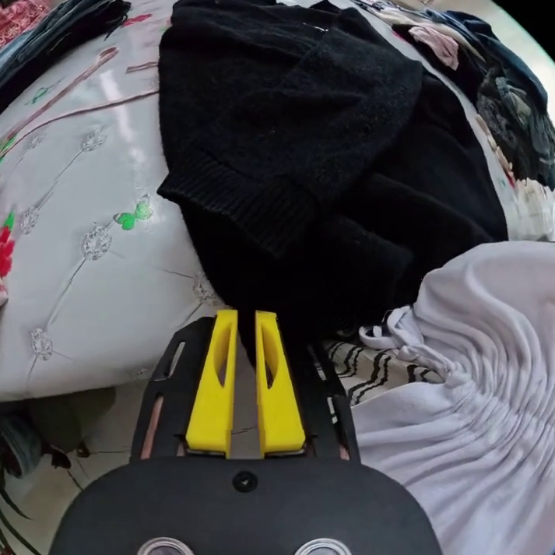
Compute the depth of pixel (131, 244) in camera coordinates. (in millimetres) 227 millimetres
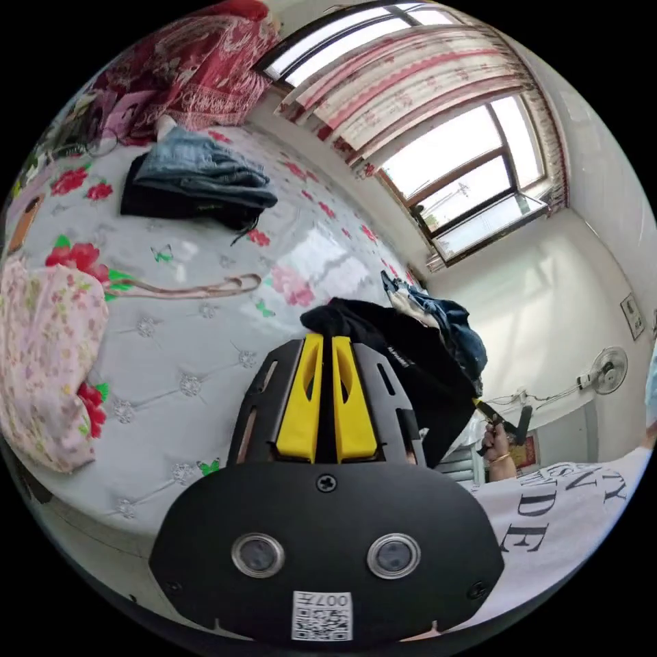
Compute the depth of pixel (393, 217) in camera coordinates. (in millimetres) 2323 millimetres
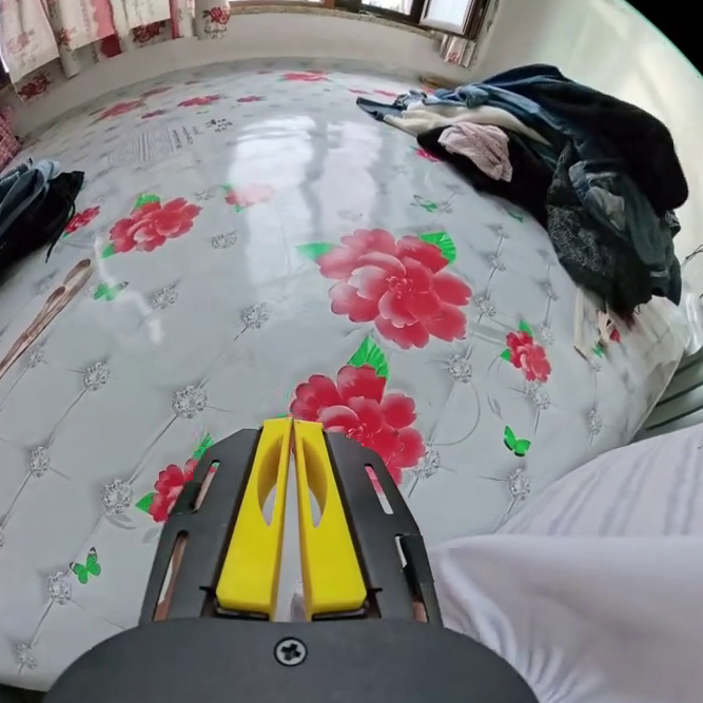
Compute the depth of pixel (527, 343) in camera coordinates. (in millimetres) 537 millimetres
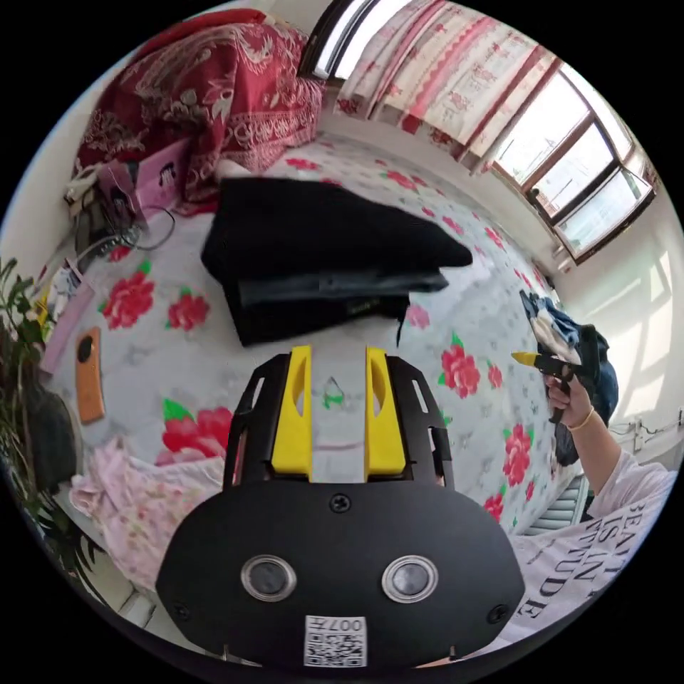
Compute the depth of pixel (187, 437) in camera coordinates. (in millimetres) 326 millimetres
